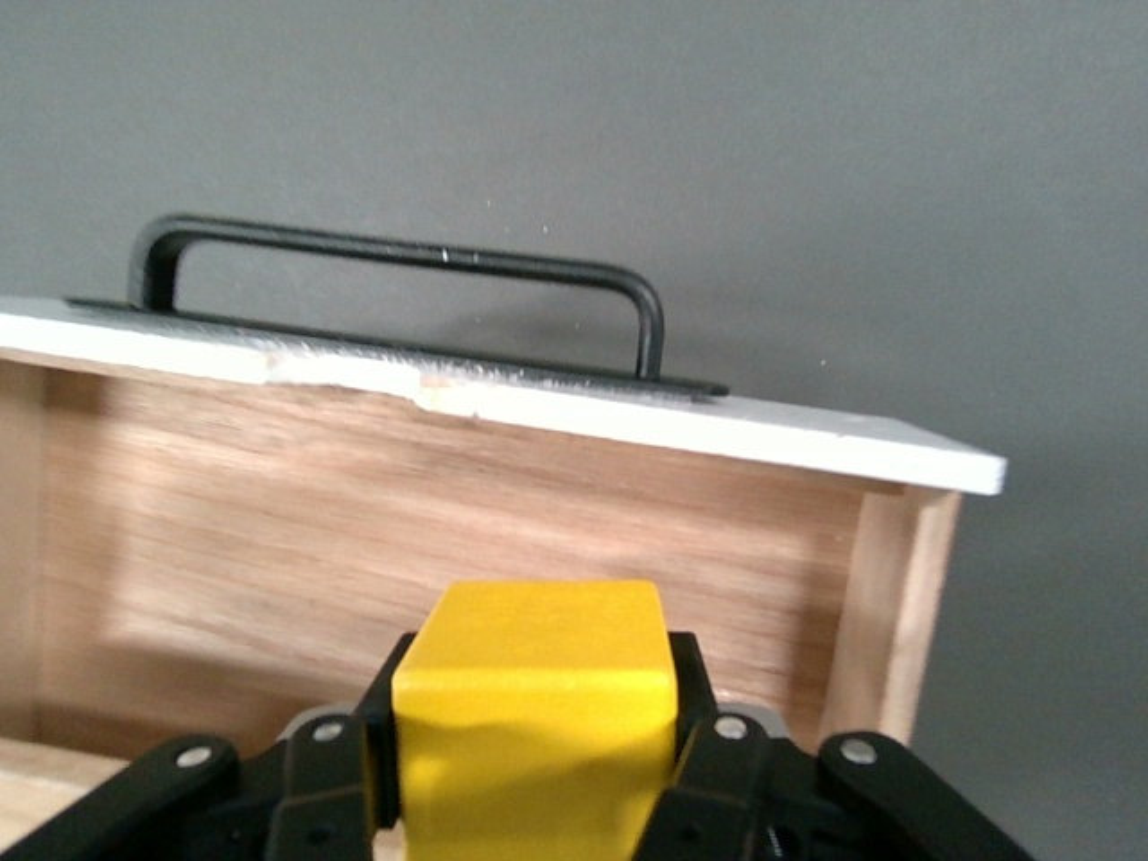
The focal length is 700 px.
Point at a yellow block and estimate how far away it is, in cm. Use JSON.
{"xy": [535, 689], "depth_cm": 11.5}
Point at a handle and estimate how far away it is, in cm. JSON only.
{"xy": [156, 252], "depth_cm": 23.0}
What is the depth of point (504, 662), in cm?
11.9
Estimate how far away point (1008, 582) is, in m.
0.35
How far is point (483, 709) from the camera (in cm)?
11.5
